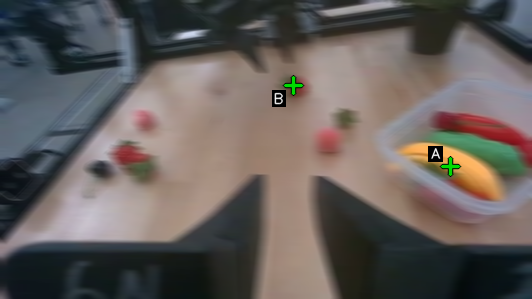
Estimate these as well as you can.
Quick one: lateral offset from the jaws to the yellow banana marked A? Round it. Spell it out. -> seventeen centimetres to the right
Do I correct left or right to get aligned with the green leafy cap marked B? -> right
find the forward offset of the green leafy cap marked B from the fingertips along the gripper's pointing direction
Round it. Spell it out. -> thirty-five centimetres
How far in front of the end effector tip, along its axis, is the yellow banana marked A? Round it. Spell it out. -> fourteen centimetres
